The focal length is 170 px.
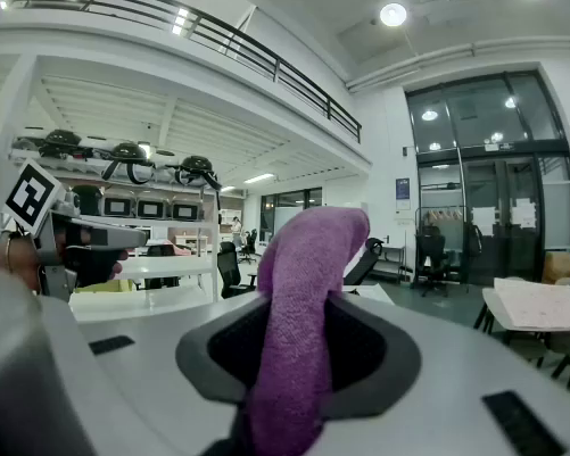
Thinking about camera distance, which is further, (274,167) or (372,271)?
(274,167)

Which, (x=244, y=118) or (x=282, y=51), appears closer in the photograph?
(x=244, y=118)

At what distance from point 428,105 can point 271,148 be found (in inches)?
146.38

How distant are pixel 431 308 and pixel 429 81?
4.59m

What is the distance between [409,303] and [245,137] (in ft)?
12.18

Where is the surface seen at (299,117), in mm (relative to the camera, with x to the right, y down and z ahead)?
(178, -1476, 2020)

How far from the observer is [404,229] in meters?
2.96

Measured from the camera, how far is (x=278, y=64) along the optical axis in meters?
1.89

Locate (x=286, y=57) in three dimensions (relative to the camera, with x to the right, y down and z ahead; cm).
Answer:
(-5.0, -293.8, 215.7)

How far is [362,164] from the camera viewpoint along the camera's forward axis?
10.664 ft

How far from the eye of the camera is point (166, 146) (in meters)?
2.83

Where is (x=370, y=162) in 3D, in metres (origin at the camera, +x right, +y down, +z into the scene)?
(1.908, -1.463, 3.391)

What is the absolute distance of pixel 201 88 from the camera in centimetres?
123.2

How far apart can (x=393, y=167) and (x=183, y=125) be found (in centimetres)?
399.8

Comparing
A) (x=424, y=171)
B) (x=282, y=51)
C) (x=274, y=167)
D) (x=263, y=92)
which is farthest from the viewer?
(x=274, y=167)

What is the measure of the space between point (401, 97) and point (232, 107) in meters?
3.86

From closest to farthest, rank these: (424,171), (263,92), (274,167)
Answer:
(263,92)
(424,171)
(274,167)

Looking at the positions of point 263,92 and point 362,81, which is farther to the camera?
point 362,81

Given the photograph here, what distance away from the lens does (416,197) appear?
2.77 meters

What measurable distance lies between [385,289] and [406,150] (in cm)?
281.5

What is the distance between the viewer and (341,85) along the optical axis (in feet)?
10.73

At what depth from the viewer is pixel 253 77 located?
1428mm

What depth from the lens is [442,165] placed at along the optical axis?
8.123ft
